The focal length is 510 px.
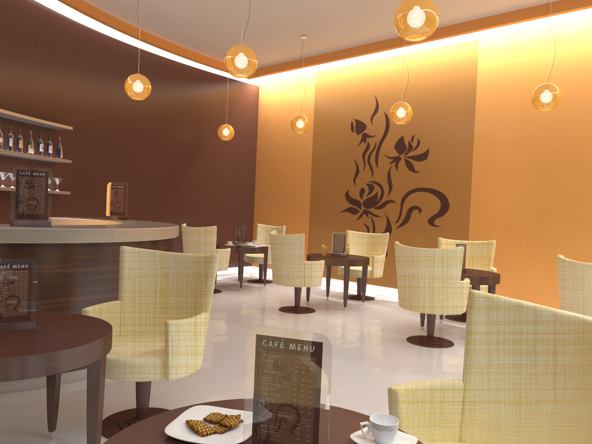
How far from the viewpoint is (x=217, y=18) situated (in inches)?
291

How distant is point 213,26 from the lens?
7726 mm

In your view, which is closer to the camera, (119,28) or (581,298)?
(581,298)

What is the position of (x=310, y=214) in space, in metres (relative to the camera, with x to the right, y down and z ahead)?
(0.26, -0.13, 9.55)

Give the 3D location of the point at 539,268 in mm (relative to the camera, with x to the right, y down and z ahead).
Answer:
(3235, 618, 6807)

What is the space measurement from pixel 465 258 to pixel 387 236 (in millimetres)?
1955

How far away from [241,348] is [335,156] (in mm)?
5162

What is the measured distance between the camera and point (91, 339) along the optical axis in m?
2.29

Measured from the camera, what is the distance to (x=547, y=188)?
6.76 meters

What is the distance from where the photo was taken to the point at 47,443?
272 centimetres

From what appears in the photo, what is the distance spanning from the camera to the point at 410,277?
16.5ft

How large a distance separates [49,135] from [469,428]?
6.40 m

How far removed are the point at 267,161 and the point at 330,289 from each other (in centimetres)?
321

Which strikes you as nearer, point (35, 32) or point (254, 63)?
point (254, 63)

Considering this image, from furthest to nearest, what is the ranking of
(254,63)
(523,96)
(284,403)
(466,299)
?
(523,96)
(466,299)
(254,63)
(284,403)

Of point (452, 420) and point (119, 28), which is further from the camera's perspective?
point (119, 28)

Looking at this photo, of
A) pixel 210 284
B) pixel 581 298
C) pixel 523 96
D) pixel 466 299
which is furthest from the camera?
pixel 523 96

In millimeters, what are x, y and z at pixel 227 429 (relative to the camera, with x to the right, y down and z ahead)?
(-184, 558, 1376)

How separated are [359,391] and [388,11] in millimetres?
5161

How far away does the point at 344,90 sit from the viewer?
9051mm

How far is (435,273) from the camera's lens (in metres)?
4.90

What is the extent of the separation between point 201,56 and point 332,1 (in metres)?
3.34

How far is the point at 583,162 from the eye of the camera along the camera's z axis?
6.47m
